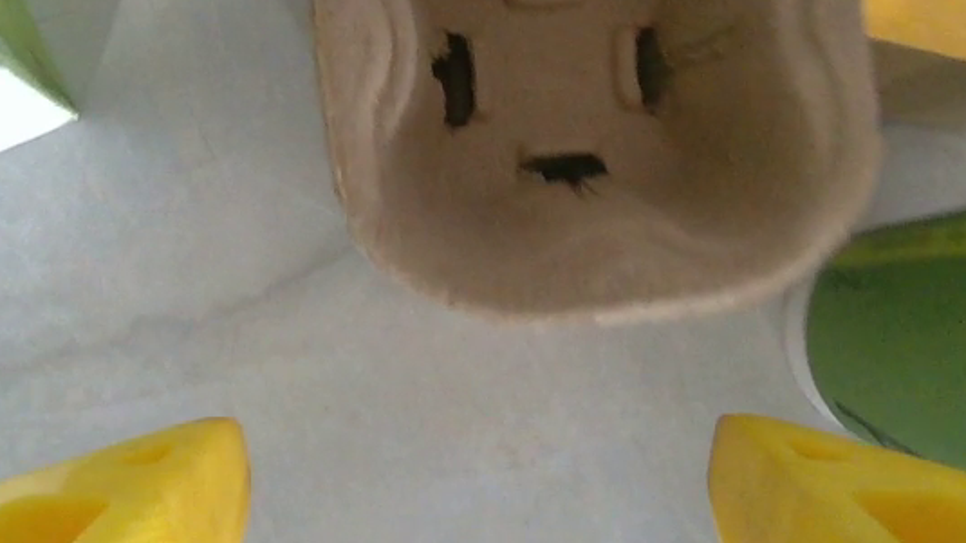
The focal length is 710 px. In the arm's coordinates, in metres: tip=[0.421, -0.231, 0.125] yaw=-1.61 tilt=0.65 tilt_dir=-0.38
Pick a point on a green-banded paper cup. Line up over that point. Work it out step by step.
Green-banded paper cup: pixel (925, 334)
Where the gripper would land: (383, 375)
Offset right in the picture ≈ 0.113 m
Offset up in the picture ≈ 0.011 m
Picture right, in the arm's axes = (cos(yaw), sin(yaw)) = (cos(-1.61), sin(-1.61)) = (-0.039, -0.999)
Picture up, in the arm's axes = (-sin(yaw), cos(yaw)) = (0.999, -0.039)
Move = offset right × picture right + offset up × picture up = 0.113 × (-0.039, -0.999) + 0.011 × (0.999, -0.039) = (0.007, -0.113) m
Target = tip + move = (0.421, -0.231) + (0.007, -0.113) = (0.428, -0.344) m
Length of the move = √(0.007² + (-0.113)²) = 0.113 m
Lined up to begin with (within 0.02 m)? 0.113 ≥ 0.02, so no
